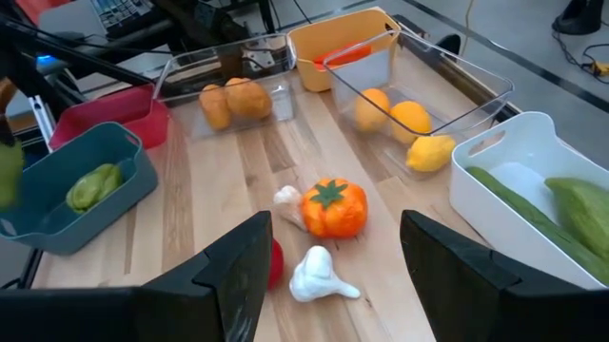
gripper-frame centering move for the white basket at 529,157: 0.280m right, then 0.065m down.
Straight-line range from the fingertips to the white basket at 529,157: 0.408m.
